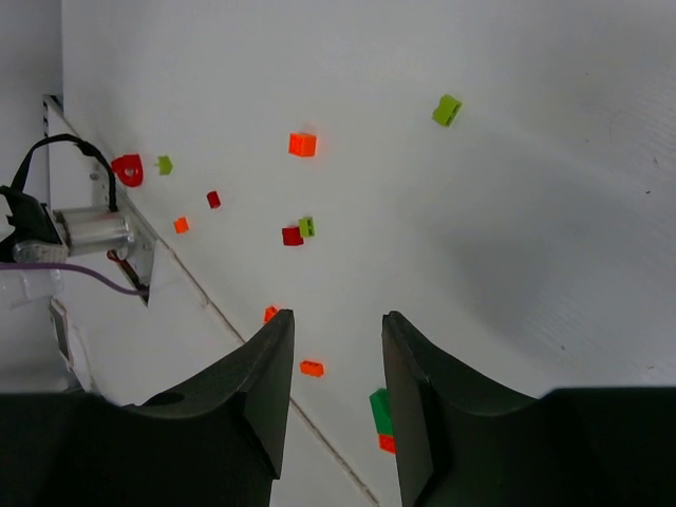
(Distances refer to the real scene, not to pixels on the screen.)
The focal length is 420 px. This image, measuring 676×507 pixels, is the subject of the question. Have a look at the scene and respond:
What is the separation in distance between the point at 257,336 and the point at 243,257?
0.325 meters

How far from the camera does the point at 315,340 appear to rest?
1.249 ft

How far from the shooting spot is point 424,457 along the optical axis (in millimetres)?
75

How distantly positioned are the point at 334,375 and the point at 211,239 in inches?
8.20

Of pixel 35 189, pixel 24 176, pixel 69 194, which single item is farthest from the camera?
pixel 35 189

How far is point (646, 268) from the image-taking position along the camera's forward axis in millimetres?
202

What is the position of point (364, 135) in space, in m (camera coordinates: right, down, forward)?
(0.014, -0.088, 0.296)

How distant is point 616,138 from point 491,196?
0.068m

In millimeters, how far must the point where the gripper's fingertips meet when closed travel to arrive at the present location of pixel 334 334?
218

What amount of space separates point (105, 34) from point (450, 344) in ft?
1.894

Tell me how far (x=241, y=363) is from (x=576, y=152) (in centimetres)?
20.0

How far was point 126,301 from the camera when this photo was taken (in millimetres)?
668

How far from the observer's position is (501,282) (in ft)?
0.829

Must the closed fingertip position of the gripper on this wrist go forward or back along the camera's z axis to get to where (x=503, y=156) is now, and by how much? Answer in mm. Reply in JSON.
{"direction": "forward", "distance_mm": 87}

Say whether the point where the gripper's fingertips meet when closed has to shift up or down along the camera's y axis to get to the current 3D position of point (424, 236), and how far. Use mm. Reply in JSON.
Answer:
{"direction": "up", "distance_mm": 37}

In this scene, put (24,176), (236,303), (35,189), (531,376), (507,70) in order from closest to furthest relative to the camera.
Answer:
(507,70), (531,376), (236,303), (24,176), (35,189)

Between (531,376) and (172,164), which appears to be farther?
(172,164)

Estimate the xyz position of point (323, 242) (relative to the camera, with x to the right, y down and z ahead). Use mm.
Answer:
(-18, -13, 347)

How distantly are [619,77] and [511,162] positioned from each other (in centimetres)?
6.2

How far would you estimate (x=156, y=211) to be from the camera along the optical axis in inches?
21.30

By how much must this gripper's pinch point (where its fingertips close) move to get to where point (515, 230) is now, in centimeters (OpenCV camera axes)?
(10.1, -3.8, 9.1)

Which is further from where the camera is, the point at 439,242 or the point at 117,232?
the point at 117,232

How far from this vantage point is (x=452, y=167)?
0.258 meters

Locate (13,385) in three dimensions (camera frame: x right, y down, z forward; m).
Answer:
(-0.842, 0.320, 1.040)

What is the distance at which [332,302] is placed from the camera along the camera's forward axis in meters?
0.355

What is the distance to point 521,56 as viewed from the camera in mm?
219

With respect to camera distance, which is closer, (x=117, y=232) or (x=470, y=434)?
(x=470, y=434)
